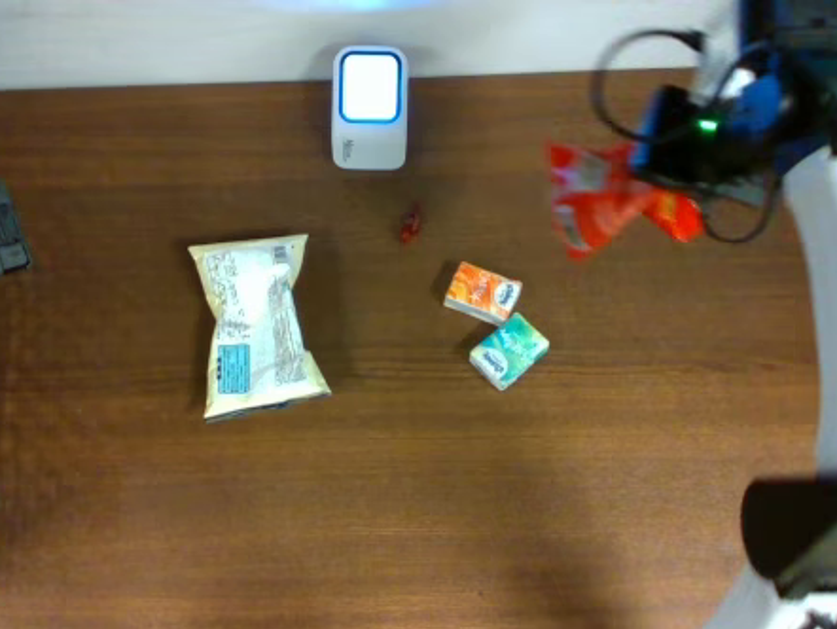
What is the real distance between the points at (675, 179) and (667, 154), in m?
0.02
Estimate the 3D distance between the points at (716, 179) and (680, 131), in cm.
4.3
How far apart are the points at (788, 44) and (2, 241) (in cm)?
53.4
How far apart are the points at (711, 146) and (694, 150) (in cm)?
2.0
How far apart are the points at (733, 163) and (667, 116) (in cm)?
7.0
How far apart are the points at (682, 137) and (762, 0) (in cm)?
11.0
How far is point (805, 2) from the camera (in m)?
0.52
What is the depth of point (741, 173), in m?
0.60
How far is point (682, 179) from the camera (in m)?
0.64
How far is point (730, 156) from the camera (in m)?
0.58
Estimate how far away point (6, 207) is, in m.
0.61
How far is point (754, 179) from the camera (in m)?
0.65
